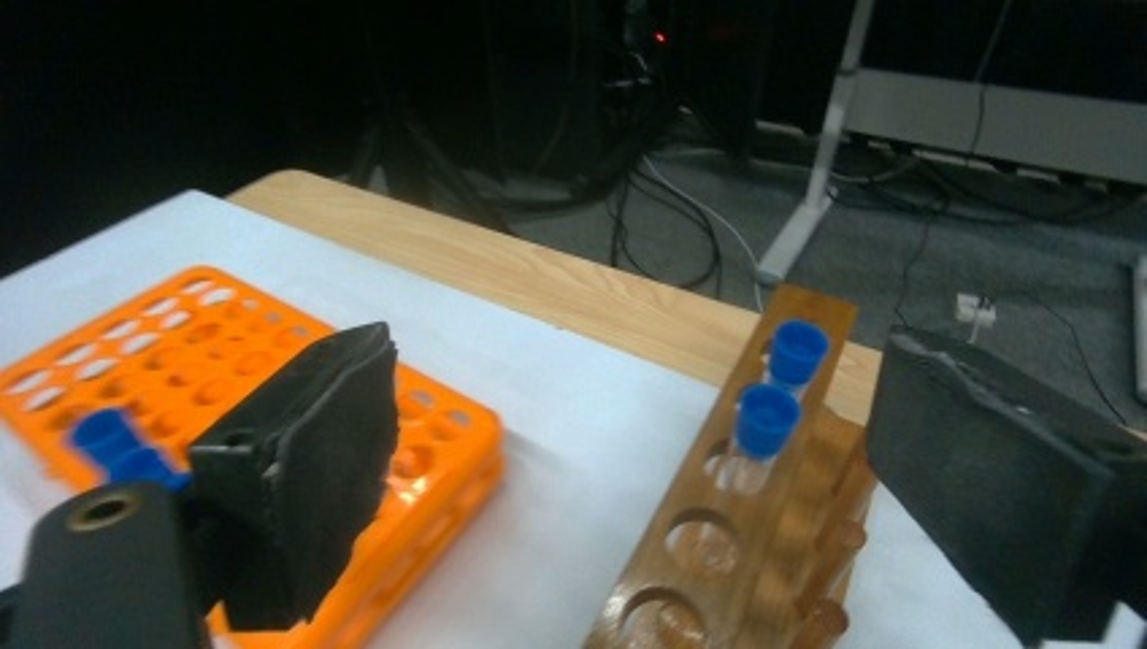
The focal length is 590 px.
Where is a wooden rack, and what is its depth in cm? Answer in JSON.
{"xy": [737, 539], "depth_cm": 17.7}
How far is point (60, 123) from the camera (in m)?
0.911
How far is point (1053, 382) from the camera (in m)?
1.161
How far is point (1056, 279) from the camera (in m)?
1.387
